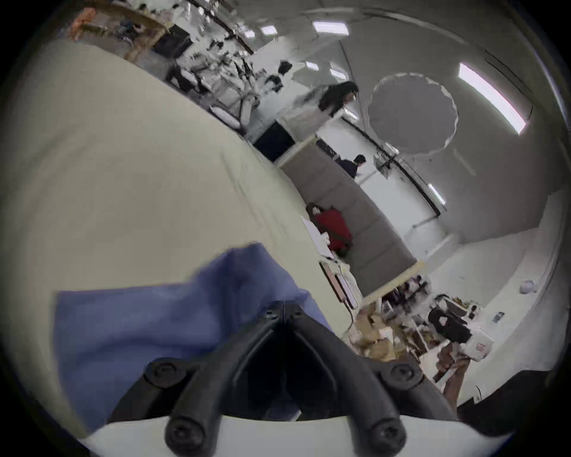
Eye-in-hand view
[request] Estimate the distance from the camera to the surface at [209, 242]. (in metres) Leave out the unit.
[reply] 0.22
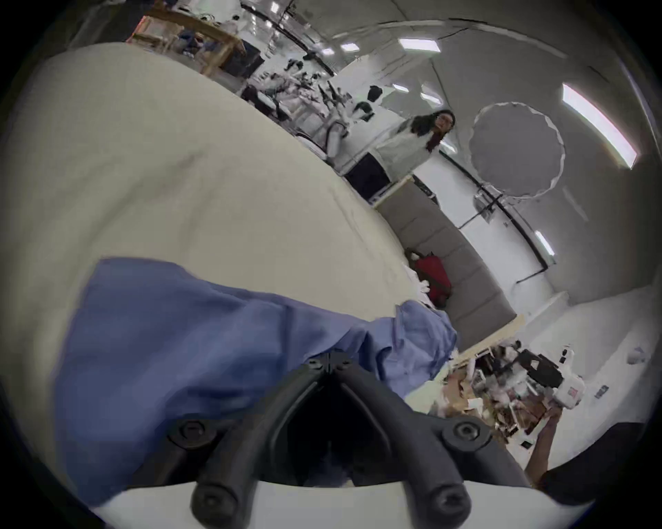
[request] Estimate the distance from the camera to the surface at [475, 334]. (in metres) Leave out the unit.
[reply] 0.74
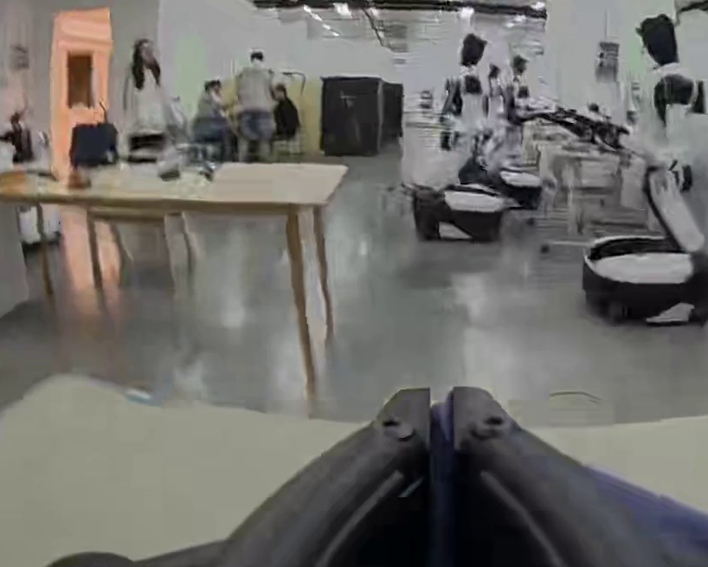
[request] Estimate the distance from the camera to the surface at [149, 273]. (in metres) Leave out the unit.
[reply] 3.02
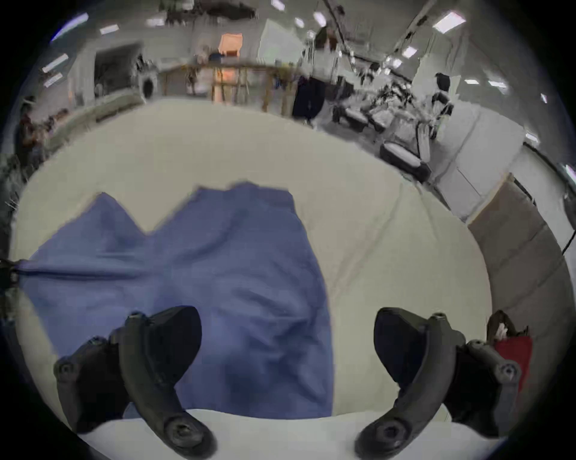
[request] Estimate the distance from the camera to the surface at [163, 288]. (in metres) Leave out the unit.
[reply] 0.14
